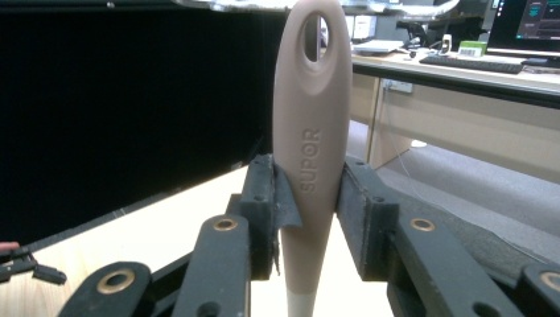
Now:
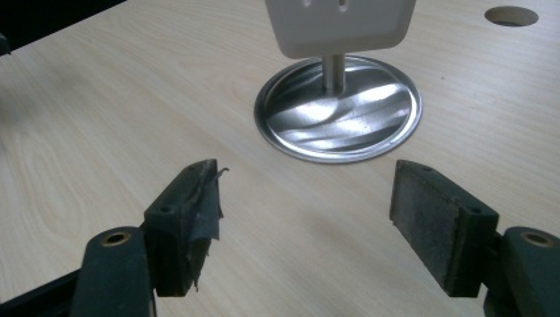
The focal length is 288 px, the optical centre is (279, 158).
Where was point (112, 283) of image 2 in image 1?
on the gripper
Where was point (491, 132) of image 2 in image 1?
out of view
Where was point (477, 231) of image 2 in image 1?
on the gripper
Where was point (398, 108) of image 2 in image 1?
out of view
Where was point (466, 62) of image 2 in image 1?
out of view
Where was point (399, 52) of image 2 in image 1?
out of view
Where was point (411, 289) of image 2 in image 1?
out of view
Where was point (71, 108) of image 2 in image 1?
out of view
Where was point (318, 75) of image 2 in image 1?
out of view
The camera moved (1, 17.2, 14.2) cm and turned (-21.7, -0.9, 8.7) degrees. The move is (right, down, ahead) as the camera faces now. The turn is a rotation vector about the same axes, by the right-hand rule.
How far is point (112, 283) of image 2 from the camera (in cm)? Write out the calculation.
Match in image 1: it moves with the camera, so can't triangulate
Depth ≈ 5.2 cm
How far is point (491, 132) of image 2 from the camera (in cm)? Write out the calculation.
Match in image 1: out of view, so can't triangulate
Depth ≈ 21.6 cm
